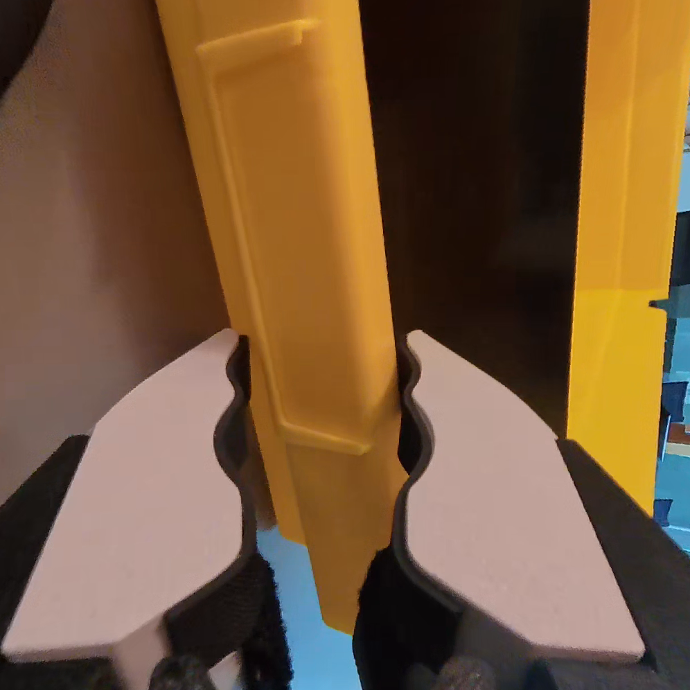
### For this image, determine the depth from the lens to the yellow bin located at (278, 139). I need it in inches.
The camera is 4.0 in from the yellow bin located at (278, 139).

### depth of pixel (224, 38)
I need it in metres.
The camera is 0.100 m from pixel (224, 38).

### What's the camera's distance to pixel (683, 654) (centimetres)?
I'd estimate 6.2 cm.

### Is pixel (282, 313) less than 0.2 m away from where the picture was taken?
yep

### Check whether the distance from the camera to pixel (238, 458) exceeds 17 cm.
nope

